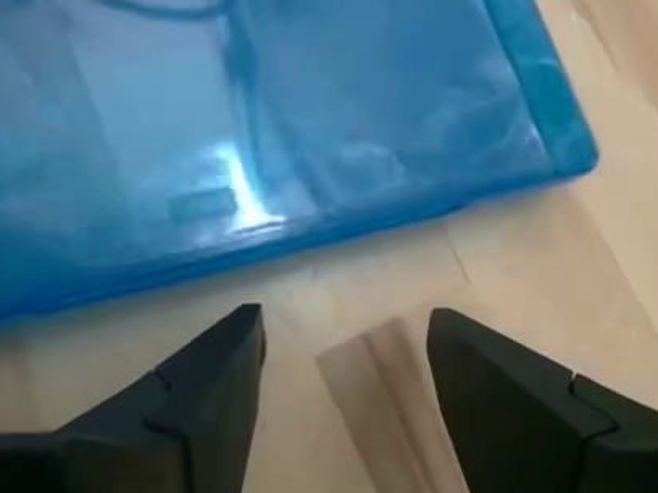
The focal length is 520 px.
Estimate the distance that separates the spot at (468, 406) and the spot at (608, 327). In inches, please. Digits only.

2.6

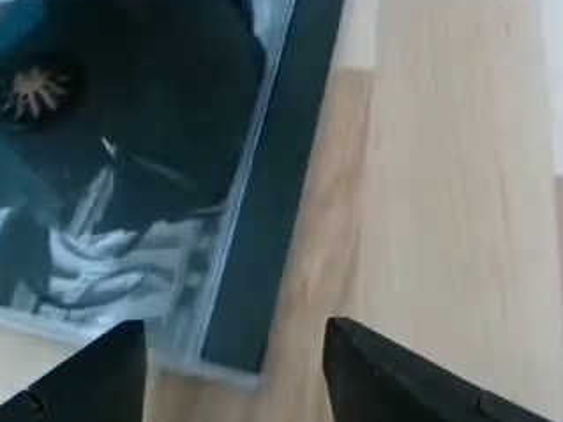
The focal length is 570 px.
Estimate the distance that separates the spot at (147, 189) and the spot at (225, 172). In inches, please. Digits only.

0.8

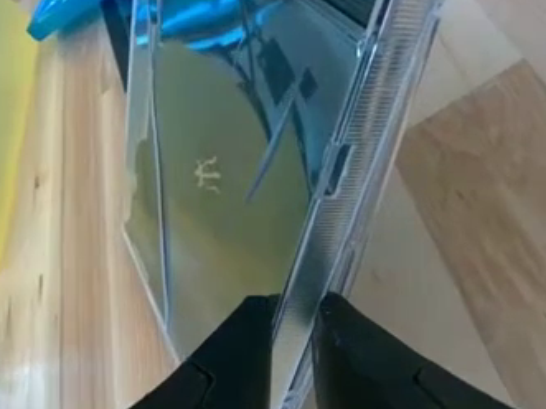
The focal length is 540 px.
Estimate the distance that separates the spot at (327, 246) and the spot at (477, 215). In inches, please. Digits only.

2.6

